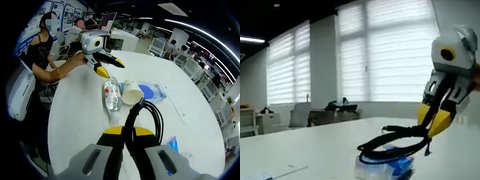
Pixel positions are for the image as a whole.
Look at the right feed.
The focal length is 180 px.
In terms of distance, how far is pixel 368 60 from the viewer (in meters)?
2.723

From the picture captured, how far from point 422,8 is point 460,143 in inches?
86.45

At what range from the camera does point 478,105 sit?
182.2 centimetres

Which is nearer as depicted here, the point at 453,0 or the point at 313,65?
the point at 453,0

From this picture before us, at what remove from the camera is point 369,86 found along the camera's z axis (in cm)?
267.7

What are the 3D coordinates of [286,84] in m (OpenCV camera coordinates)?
(-1.591, -0.167, 3.724)

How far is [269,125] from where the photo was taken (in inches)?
110.69

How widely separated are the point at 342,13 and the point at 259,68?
2.889 metres

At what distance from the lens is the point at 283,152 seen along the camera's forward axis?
573 millimetres

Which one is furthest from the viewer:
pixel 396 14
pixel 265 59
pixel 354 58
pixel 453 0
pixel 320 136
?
pixel 265 59

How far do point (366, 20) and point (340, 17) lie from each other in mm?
557

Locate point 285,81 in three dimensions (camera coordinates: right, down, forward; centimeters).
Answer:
(-164.3, -22.9, 375.3)

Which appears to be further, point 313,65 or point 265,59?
point 265,59

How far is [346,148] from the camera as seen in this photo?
0.652m

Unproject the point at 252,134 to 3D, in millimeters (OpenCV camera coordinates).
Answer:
(-1734, 676, 2451)

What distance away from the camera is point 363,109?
268.3 centimetres

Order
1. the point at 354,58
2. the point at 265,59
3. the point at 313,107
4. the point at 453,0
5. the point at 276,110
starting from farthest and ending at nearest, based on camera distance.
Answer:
the point at 265,59 → the point at 276,110 → the point at 313,107 → the point at 354,58 → the point at 453,0

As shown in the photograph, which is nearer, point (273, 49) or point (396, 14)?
point (396, 14)

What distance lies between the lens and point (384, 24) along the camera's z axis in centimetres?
261.2

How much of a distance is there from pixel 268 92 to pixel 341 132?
3.811 metres

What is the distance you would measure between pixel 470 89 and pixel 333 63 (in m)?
2.835

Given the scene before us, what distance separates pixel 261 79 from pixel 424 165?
15.718 feet

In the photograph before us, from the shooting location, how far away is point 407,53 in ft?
7.904
